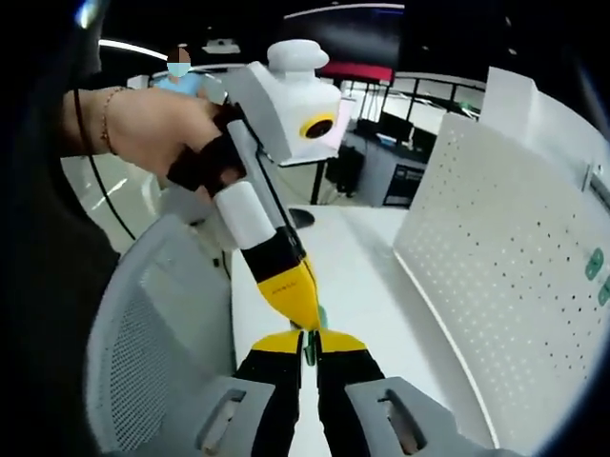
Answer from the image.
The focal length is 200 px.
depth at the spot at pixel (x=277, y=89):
92 mm
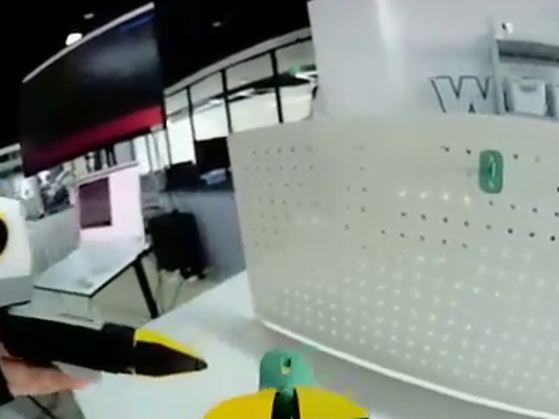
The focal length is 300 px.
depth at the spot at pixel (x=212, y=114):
4893 mm
